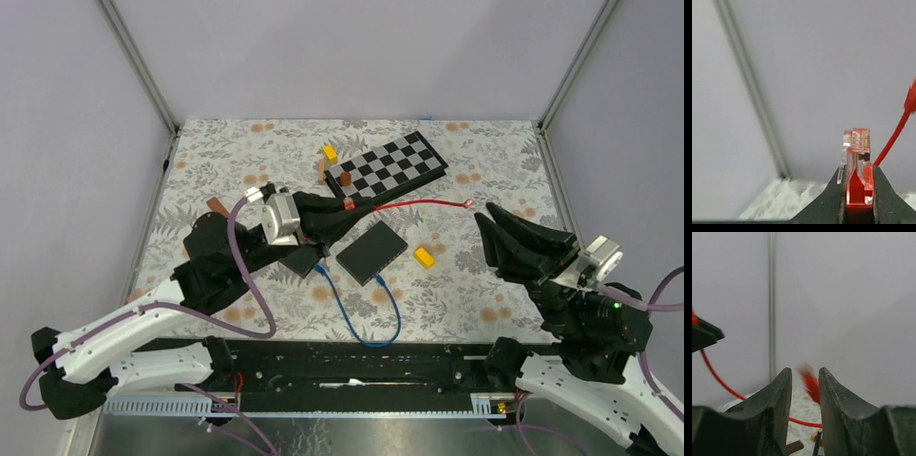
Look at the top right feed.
If you measured from the camera, would the surface at [815, 179] or the surface at [881, 39] be closer? Answer in a sentence.
Of the surface at [815, 179] and the surface at [881, 39], the camera is closer to the surface at [881, 39].

Distance from camera to the surface at [824, 138]: does it exceed 2000 millimeters? Yes or no?
no

Relative to the camera, is the surface at [751, 190] nearer than the surface at [896, 53]? Yes or no?
no

Straight-line distance, the surface at [881, 39] to the surface at [815, 179]? Answer in a sentence.
The actual distance between the surface at [881, 39] and the surface at [815, 179] is close to 513 millimeters.

Work out how far the surface at [783, 206] is from the camera's viewpoint. Answer in a sentence.
Along the camera's viewing axis, the surface at [783, 206] is 912 millimeters out.

what depth is the surface at [893, 95] at
Answer in a sentence.
Relative to the camera, the surface at [893, 95] sits at a depth of 782 millimeters.

need distance the surface at [824, 138] to the surface at [893, 95]
Answer in a sentence.
Measured point to point, the surface at [824, 138] and the surface at [893, 95] are 264 millimeters apart.

Estimate the distance that separates the surface at [783, 206] and the surface at [896, 53]. Answer in a sentence.
From the surface at [783, 206] to the surface at [896, 53] it is 503 millimeters.

